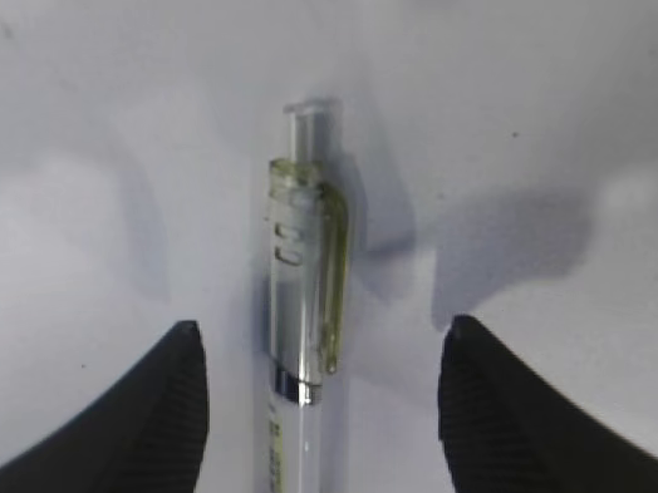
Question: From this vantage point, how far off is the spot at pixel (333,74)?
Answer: About 0.118 meters.

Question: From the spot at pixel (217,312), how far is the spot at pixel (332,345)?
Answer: About 0.026 meters.

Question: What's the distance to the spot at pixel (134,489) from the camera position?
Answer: About 0.081 meters.

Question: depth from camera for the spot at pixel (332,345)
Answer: About 0.136 meters.

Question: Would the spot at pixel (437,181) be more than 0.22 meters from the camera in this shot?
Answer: No.

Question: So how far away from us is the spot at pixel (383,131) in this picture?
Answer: About 0.122 meters.

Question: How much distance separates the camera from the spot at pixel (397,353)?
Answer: About 0.142 meters.

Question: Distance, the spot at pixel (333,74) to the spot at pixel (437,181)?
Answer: About 0.031 meters.

